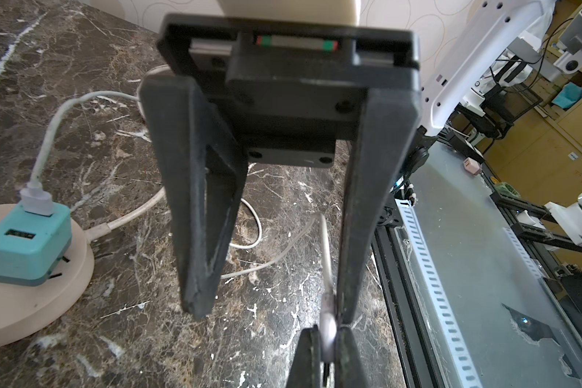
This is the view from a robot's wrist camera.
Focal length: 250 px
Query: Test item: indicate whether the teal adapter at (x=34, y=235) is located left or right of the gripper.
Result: Left.
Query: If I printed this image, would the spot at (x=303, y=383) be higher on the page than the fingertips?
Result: No.
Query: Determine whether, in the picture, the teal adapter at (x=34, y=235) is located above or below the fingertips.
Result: Above.
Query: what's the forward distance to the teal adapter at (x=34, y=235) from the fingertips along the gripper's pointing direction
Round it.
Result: 7 centimetres.
